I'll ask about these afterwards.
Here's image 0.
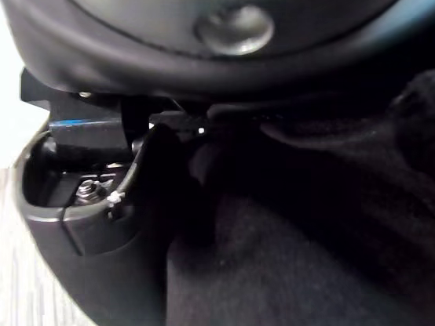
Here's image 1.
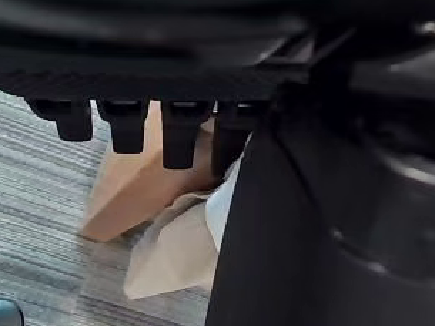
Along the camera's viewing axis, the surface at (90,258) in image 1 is 616 millimetres out.
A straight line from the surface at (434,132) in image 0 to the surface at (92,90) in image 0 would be 68 millimetres long.
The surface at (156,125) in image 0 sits 61 millimetres from the camera.
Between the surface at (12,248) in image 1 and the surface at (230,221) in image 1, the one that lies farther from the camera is the surface at (12,248) in image 1.
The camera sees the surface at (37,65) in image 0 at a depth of 45 millimetres.
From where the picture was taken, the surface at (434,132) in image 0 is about 46 millimetres away.
